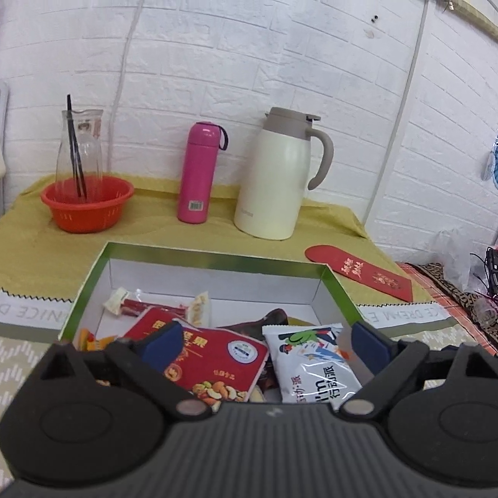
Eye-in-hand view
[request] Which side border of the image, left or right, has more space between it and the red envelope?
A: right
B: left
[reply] B
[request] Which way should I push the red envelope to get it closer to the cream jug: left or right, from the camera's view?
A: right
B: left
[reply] B
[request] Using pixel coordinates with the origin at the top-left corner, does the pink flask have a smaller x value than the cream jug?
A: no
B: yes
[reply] B
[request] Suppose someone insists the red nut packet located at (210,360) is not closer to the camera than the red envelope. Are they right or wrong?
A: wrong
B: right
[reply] A
